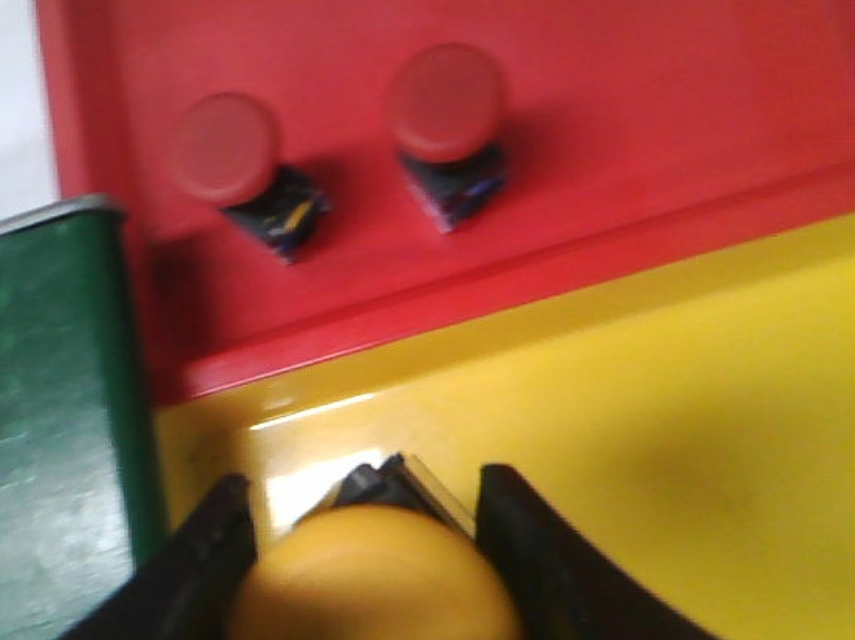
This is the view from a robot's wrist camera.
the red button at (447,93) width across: 3 cm
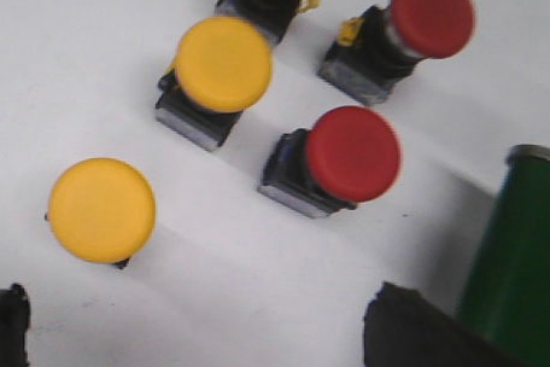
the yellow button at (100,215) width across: 4 cm
